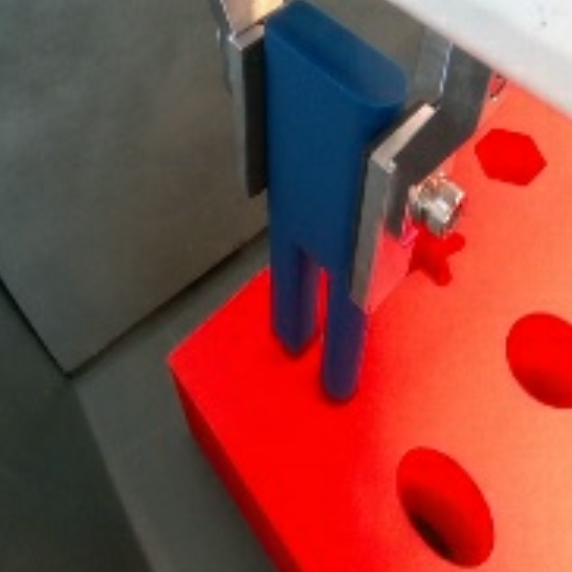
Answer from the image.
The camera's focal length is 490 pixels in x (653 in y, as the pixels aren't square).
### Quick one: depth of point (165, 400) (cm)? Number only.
25.5

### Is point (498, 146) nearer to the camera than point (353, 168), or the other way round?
point (353, 168)

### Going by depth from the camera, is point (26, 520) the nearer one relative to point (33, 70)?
yep

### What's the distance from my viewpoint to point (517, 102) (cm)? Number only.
28.1

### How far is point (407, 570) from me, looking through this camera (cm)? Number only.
16.0

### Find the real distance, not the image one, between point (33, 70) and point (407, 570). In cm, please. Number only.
24.3

